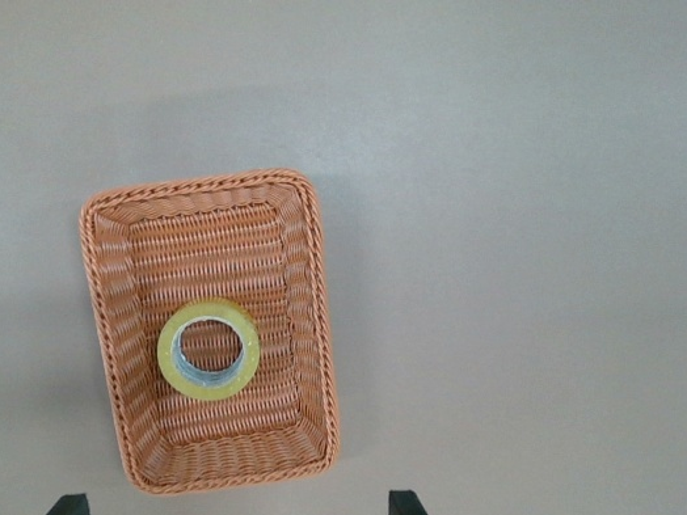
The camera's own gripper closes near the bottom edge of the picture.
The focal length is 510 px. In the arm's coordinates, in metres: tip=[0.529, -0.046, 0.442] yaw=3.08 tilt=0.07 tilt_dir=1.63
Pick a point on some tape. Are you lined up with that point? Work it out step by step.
Tape: pixel (198, 383)
Where the gripper would land: (256, 298)
Gap right in the image ≈ -0.066 m
Gap up in the image ≈ -0.089 m
Image right, in the arm's axes = (cos(yaw), sin(yaw)) = (cos(3.08), sin(3.08)) = (-0.998, 0.062)
Image up, in the arm's axes = (-sin(yaw), cos(yaw)) = (-0.062, -0.998)
Move = gap right × image right + gap up × image up = -0.066 × (-0.998, 0.062) + (-0.089) × (-0.062, -0.998) = (0.071, 0.085) m
New position = tip + move = (0.529, -0.046) + (0.071, 0.085) = (0.600, 0.039) m
Distance to move = √(0.071² + 0.085²) = 0.111 m
Lined up (within 0.02 m)? 0.111 ≥ 0.02, so no
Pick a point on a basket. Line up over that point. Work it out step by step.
Basket: pixel (169, 245)
Where the gripper would land: (256, 298)
Gap right in the image ≈ -0.096 m
Gap up in the image ≈ 0.062 m
Image right, in the arm's axes = (cos(yaw), sin(yaw)) = (cos(3.08), sin(3.08)) = (-0.998, 0.062)
Image up, in the arm's axes = (-sin(yaw), cos(yaw)) = (-0.062, -0.998)
Move = gap right × image right + gap up × image up = -0.096 × (-0.998, 0.062) + 0.062 × (-0.062, -0.998) = (0.092, -0.068) m
New position = tip + move = (0.529, -0.046) + (0.092, -0.068) = (0.621, -0.114) m
Distance to move = √(0.092² + (-0.068)²) = 0.114 m
Lined up before moving (within 0.02 m)? 0.114 ≥ 0.02, so no
